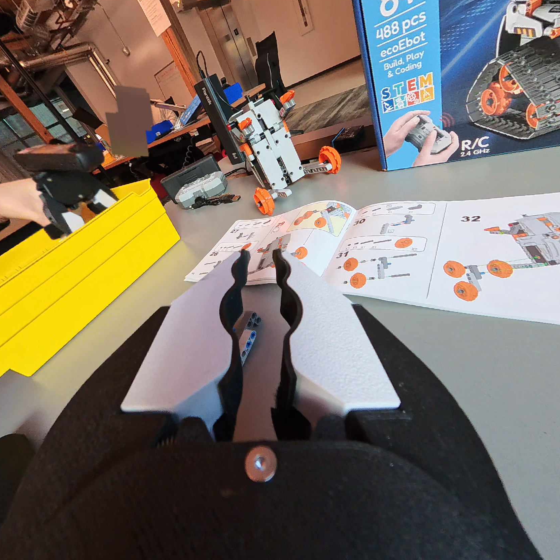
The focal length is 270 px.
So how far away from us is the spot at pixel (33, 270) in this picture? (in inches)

Approximately 11.4 in

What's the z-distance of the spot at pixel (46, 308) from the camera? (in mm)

Approximately 306 mm

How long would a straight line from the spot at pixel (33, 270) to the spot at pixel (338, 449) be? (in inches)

Approximately 14.7 in

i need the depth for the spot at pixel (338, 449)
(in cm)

Approximately 5.4 cm

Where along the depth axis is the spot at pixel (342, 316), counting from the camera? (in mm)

Approximately 92 mm

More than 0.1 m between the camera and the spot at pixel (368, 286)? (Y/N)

Y

